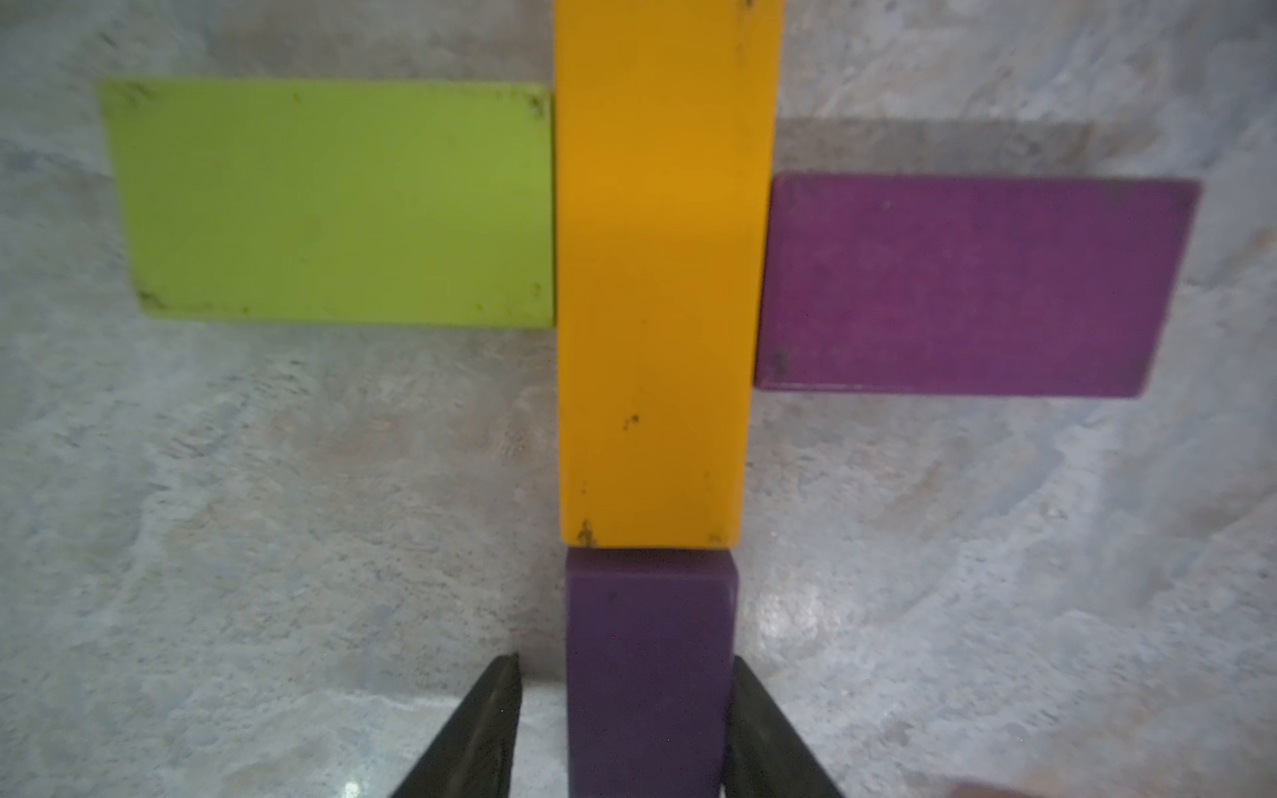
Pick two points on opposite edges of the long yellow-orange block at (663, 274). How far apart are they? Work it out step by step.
Actual span ≈ 2.8 cm
Edge pixels: (557, 274), (761, 274)
Apparent span = 761 - 557 = 204 px
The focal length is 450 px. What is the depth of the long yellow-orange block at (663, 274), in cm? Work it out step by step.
Depth = focal length × actual span / apparent span = 450 × 2.8 / 204 = 6.2 cm
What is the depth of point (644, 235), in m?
0.061
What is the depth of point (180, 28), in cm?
6.7
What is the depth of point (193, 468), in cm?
8.4
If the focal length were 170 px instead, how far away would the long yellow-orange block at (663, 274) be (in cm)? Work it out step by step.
Depth = focal length × actual span / apparent span = 170 × 2.8 / 204 = 2.3 cm
